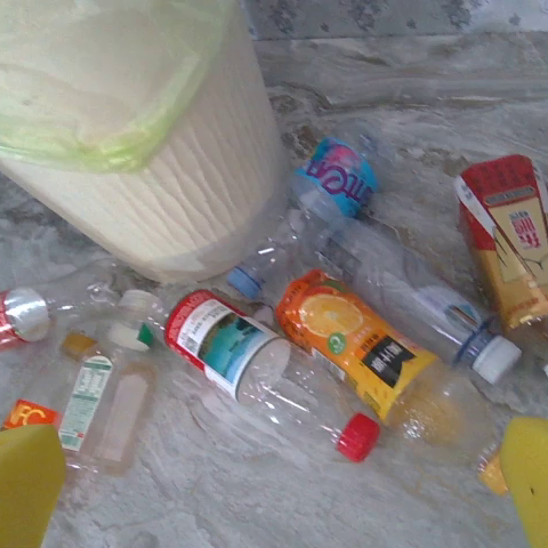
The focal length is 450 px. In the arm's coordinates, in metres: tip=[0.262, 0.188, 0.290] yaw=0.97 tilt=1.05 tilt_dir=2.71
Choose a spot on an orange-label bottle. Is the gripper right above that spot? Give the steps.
Orange-label bottle: at (325, 319)
Going straight down, the gripper lands at: (399, 527)
Offset right in the image ~ -0.026 m
Offset up in the image ~ 0.136 m
Image right, in the arm's axes = (cos(yaw), sin(yaw)) = (cos(0.97), sin(0.97)) = (0.565, 0.825)
Image up, in the arm's axes = (-sin(yaw), cos(yaw)) = (-0.825, 0.565)
Move = offset right * image right + offset up * image up = -0.026 * (0.565, 0.825) + 0.136 * (-0.825, 0.565) = (-0.127, 0.055) m
New position = tip + move = (0.262, 0.188) + (-0.127, 0.055) = (0.135, 0.243) m
Distance to move = sqrt((-0.127)**2 + 0.055**2) = 0.138 m
Lined up (within 0.02 m)? 0.138 >= 0.02, so no
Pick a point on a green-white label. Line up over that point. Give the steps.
Green-white label: at (95, 371)
Going straight down, the gripper lands at: (399, 527)
Offset right in the image ~ -0.228 m
Offset up in the image ~ 0.120 m
Image right, in the arm's axes = (cos(yaw), sin(yaw)) = (cos(0.97), sin(0.97)) = (0.565, 0.825)
Image up, in the arm's axes = (-sin(yaw), cos(yaw)) = (-0.825, 0.565)
Move = offset right * image right + offset up * image up = -0.228 * (0.565, 0.825) + 0.120 * (-0.825, 0.565) = (-0.228, -0.120) m
New position = tip + move = (0.262, 0.188) + (-0.228, -0.120) = (0.034, 0.068) m
Distance to move = sqrt((-0.228)**2 + (-0.120)**2) = 0.258 m
Lined up before moving (within 0.02 m)? 0.258 >= 0.02, so no
